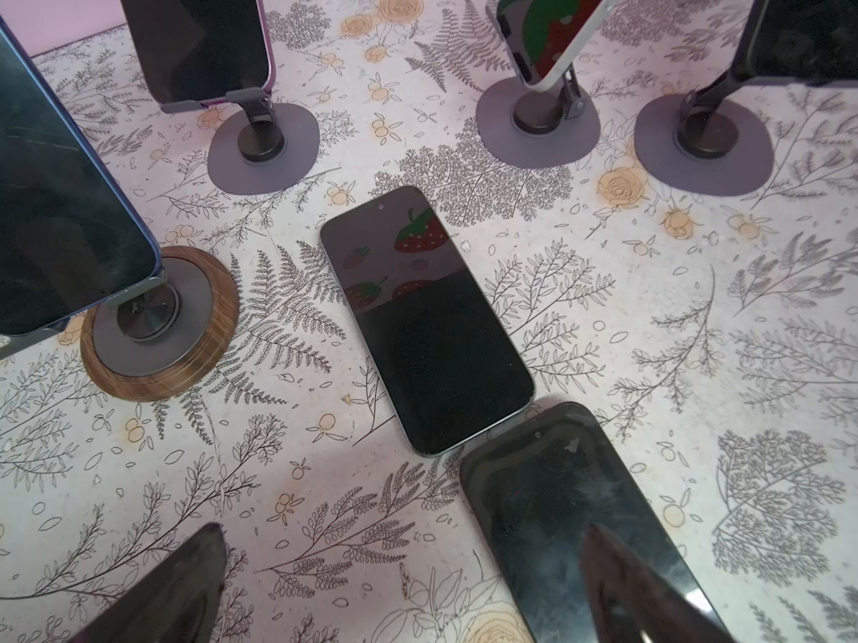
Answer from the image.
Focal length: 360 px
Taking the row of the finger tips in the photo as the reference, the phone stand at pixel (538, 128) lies above it.
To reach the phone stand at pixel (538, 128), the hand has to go right.
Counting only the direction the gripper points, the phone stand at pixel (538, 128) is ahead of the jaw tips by 21.8 cm.
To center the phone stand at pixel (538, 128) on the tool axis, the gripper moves 9.6 cm to the right and 9.7 cm up.
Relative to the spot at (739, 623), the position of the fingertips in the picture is higher.
